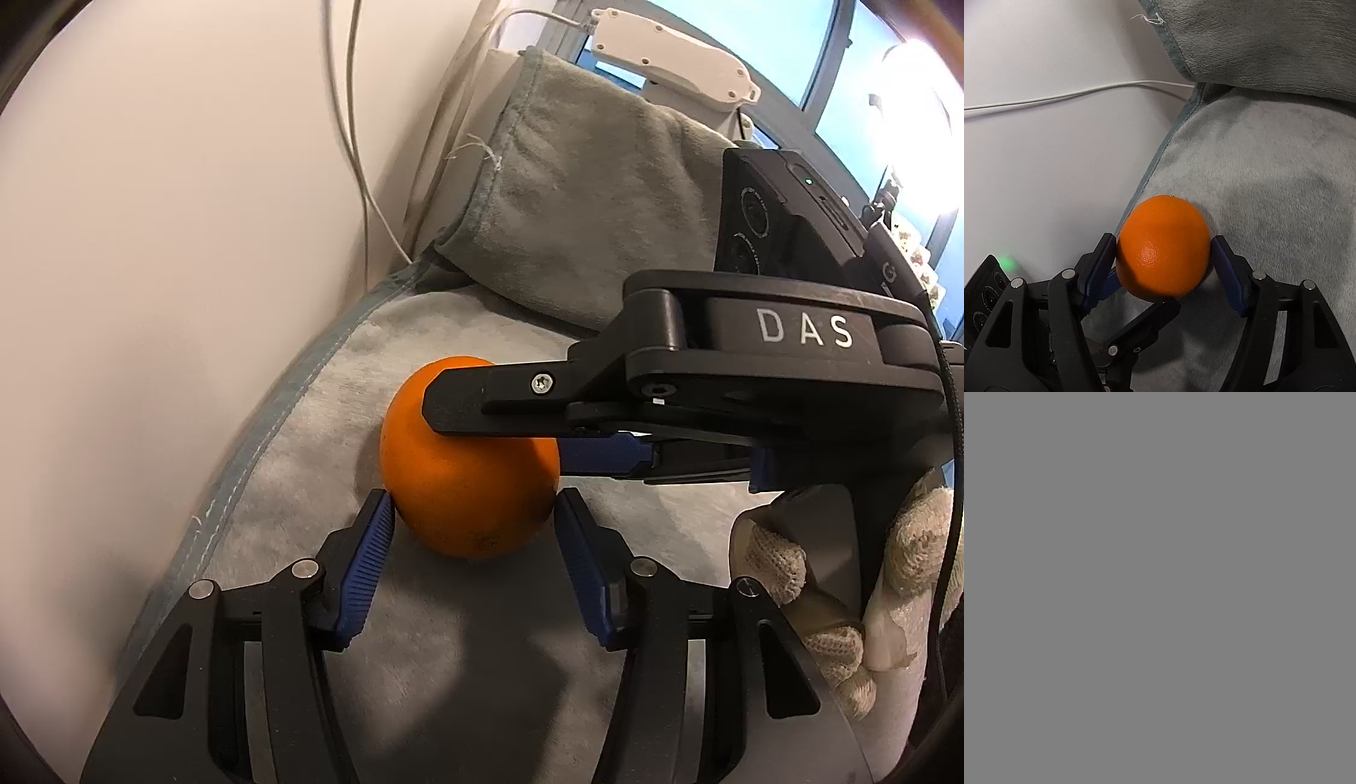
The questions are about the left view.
> Does the camera see the folded grey cloth at (591, 199) from a shorter distance than the grey plush cloth at (482, 633)? Return JSON.
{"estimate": false}
> Estimate how far from the lens the spot at (296, 201) is. Answer in centimeters. Return JSON.
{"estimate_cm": 11.5}
> What's the depth to the spot at (340, 554) (centimeters)? Return JSON.
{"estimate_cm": 8.4}
> Tell me by how much the spot at (445, 466) is farther from the camera than the spot at (568, 402). Answer in centimeters. Return JSON.
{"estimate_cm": 2.3}
> The spot at (590, 208) vs the spot at (634, 601): is the first one farther from the camera? Return JSON.
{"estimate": true}
> What distance is there between the grey plush cloth at (482, 633) and the spot at (296, 201) (centimeters)? Return JSON.
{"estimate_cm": 17.6}
> Tell me the distance from the viewpoint to the spot at (667, 221). Answer in centimeters. Return JSON.
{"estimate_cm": 21.3}
> Give the 3D distance separating the folded grey cloth at (591, 199) and the spot at (445, 466). Answer in centimeters. Return JSON.
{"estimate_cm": 20.5}
